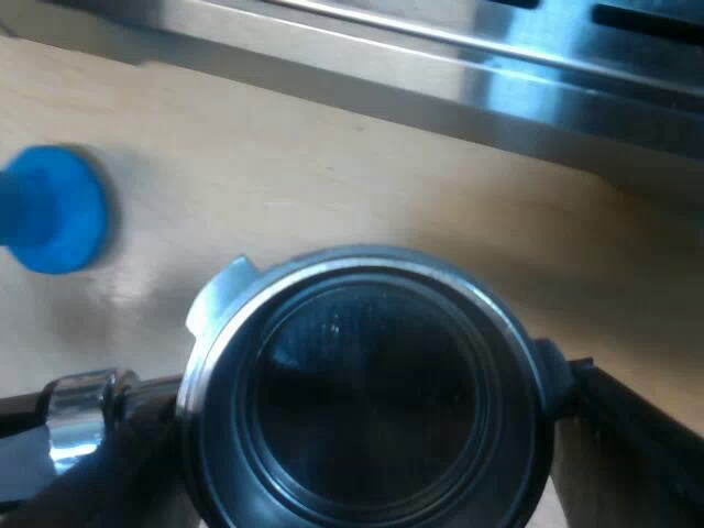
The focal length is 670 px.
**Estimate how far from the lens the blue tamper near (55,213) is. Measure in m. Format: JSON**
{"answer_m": 0.25}

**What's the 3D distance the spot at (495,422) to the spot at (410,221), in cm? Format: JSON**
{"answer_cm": 13}

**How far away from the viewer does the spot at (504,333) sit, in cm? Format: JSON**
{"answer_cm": 11}

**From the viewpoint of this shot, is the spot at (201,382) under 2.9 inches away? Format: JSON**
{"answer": false}

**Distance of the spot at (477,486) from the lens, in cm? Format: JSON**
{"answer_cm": 12}

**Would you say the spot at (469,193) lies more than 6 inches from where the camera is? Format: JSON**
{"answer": true}

